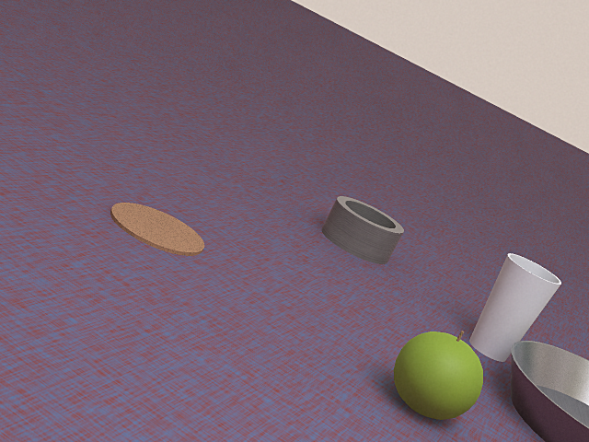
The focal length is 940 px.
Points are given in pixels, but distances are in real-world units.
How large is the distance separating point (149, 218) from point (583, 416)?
0.523m

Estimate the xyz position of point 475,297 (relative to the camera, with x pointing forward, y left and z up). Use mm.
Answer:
(1308, -253, -107)

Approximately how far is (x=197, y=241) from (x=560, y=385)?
451 millimetres

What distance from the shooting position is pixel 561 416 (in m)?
0.898

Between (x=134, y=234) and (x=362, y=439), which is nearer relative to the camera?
(x=362, y=439)

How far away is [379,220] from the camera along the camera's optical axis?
1.299m

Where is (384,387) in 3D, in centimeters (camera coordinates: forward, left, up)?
(87.0, -8.3, -15.4)

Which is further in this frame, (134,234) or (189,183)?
(189,183)

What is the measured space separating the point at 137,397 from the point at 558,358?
0.598m

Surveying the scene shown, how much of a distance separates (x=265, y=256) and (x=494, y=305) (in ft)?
0.890

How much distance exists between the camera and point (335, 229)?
123.7 cm

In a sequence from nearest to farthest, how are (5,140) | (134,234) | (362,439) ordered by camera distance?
(362,439), (134,234), (5,140)

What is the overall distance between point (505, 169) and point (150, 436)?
7.670 ft

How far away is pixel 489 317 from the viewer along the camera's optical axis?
3.568 ft

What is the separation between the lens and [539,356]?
1.069 meters

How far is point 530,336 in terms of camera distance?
1.254 meters

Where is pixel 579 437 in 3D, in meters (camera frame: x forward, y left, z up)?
(0.891, -0.271, -0.206)

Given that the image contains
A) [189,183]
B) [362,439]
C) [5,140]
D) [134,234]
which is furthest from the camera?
[189,183]

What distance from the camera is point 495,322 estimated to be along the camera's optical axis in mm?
1081

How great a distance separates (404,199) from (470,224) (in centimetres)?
15.8

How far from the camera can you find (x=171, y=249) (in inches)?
36.90

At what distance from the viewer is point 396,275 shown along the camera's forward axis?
1230mm
